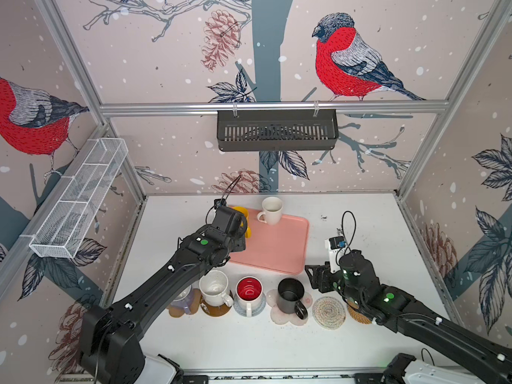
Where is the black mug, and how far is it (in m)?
(290, 292), 0.914 m
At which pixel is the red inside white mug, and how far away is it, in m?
(249, 290), 0.911 m
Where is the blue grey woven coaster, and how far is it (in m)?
(241, 311), 0.885 m
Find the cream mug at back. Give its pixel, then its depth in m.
(271, 214), 1.063 m
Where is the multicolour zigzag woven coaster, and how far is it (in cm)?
(328, 312), 88.2 cm
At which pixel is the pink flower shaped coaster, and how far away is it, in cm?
(280, 318), 87.6 cm
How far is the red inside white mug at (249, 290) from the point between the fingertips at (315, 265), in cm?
24.5
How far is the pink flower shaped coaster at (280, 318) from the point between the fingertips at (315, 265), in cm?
21.6
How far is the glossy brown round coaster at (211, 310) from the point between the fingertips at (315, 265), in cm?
36.6
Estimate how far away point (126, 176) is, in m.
1.166
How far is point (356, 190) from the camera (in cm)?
127.4
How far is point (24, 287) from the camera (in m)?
0.667
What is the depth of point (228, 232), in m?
0.634
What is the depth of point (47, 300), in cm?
73.4
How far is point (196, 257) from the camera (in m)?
0.546
